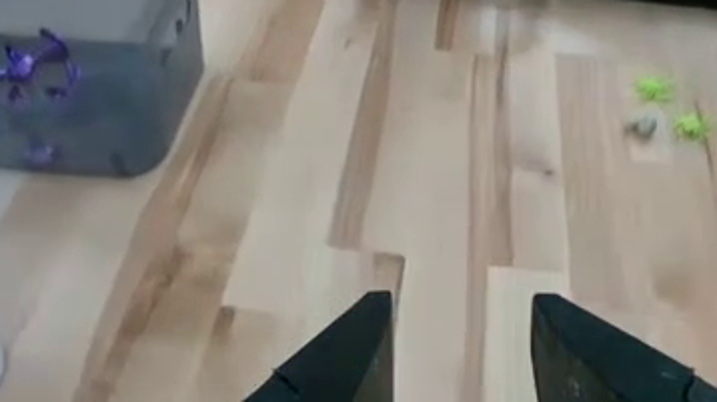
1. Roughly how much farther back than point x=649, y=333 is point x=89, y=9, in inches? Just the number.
5.9
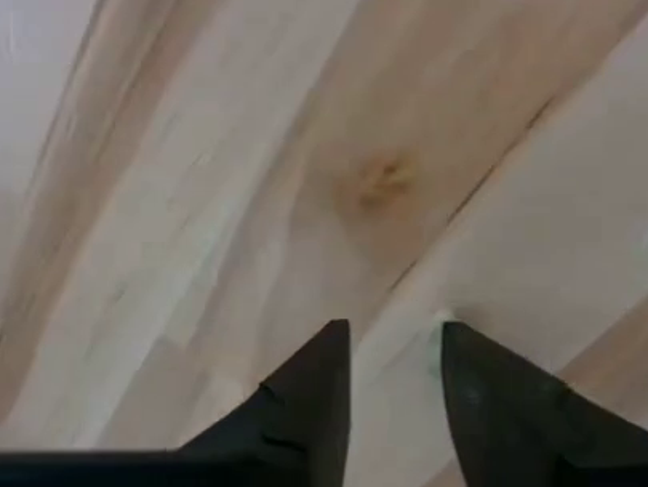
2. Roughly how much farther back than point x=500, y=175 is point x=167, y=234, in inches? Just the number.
0.8
